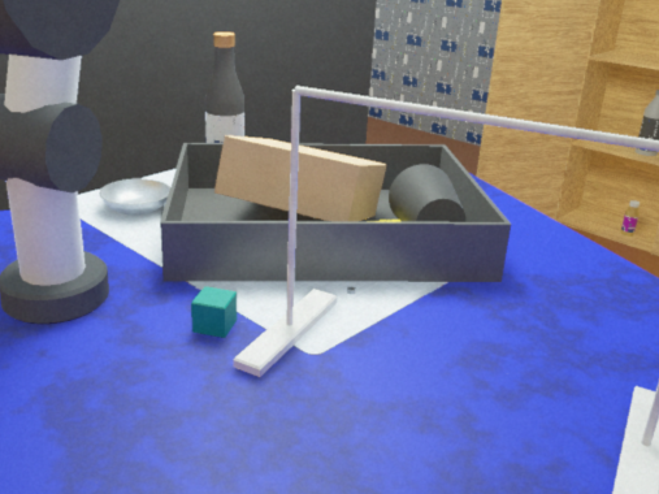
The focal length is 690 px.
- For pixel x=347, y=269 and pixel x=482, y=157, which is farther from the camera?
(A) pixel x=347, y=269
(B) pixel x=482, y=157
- (B)
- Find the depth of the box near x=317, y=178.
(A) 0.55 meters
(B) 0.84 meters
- (B)
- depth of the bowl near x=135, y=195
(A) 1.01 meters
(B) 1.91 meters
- (A)
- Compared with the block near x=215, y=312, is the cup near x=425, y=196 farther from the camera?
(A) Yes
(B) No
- (A)
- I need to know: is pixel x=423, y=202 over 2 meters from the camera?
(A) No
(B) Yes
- (A)
